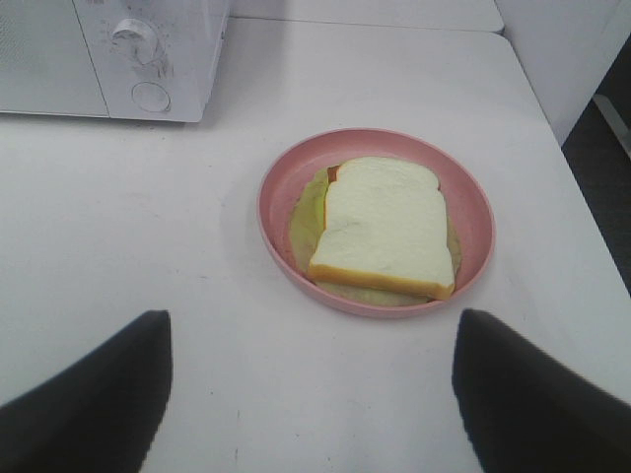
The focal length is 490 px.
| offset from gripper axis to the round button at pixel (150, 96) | left by 15.4 centimetres, up by 1.0 centimetres |
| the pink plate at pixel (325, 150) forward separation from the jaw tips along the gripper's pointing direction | 38.5 centimetres |
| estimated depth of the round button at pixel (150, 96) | 48.8 centimetres |
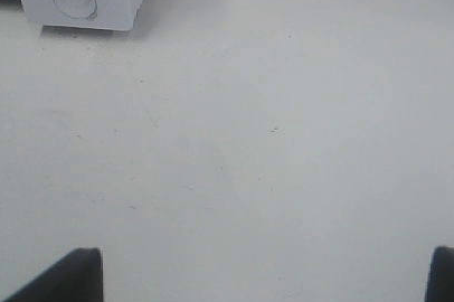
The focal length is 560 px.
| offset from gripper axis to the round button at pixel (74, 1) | left by 15.8 centimetres, up by 1.3 centimetres |
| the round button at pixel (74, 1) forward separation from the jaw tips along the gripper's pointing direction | 40.0 centimetres |
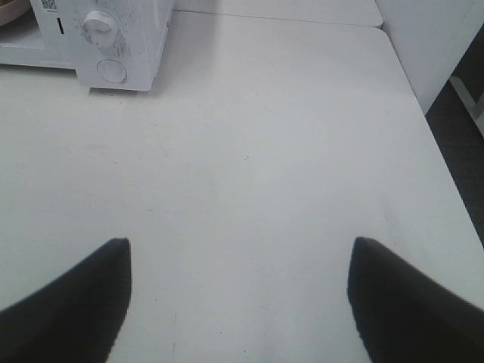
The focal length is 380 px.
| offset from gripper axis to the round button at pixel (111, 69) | left by 15.8 centimetres, up by 1.5 centimetres |
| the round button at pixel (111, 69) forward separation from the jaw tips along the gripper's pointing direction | 39.9 centimetres |
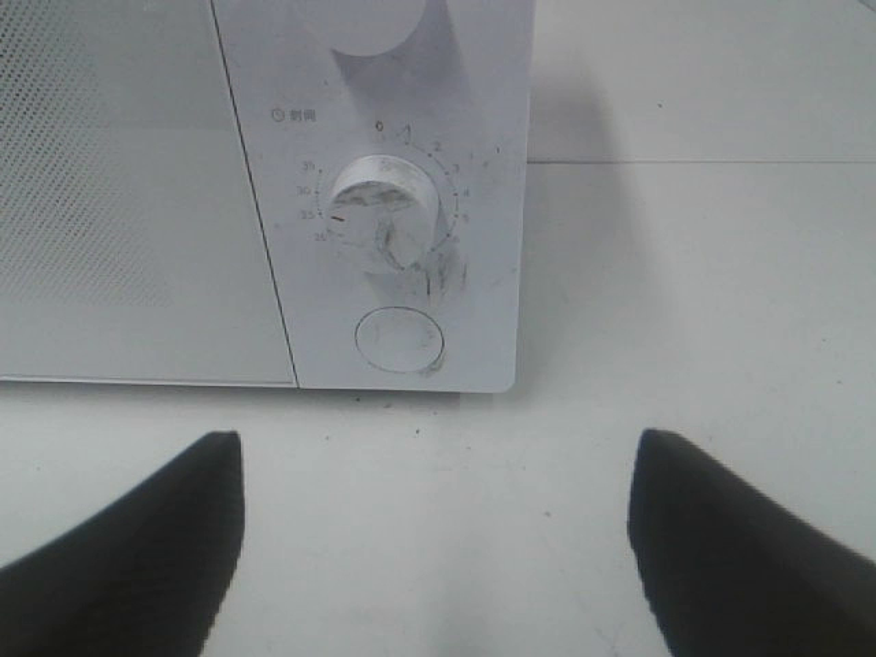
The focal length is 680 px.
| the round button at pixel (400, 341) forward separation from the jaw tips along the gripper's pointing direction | 15.4 centimetres |
